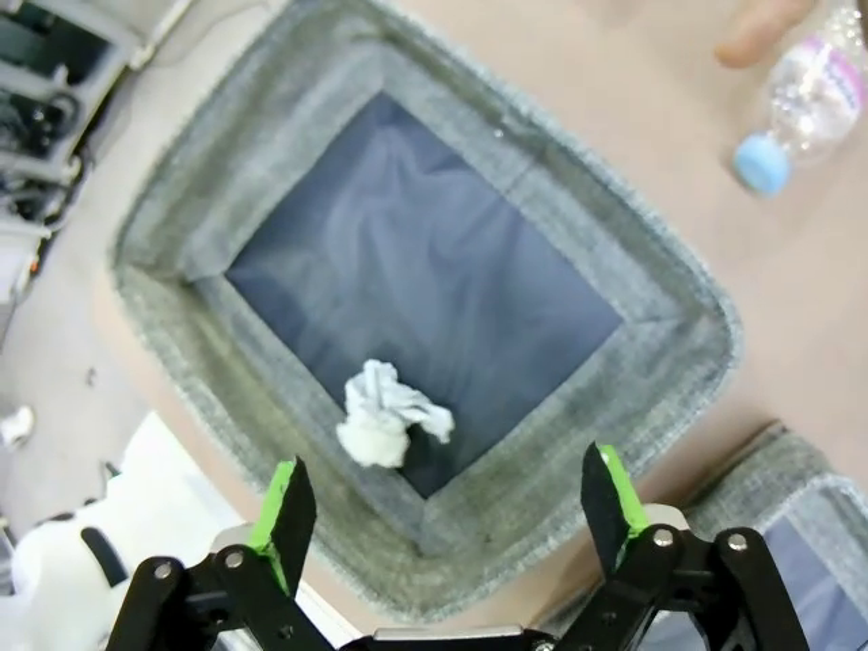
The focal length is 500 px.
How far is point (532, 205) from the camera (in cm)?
26.9
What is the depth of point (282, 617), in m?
0.076
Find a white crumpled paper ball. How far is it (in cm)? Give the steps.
Pixel: (387, 414)
Edge pixels: (356, 462), (415, 389)
Size in the image = sqrt((415 - 356)^2 + (462 - 389)^2) = 94 px
Real size ≈ 5.5 cm
Depth = focal length * real size / size in the image = 500 * 5.5 / 94 = 29.3 cm
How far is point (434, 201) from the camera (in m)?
0.285
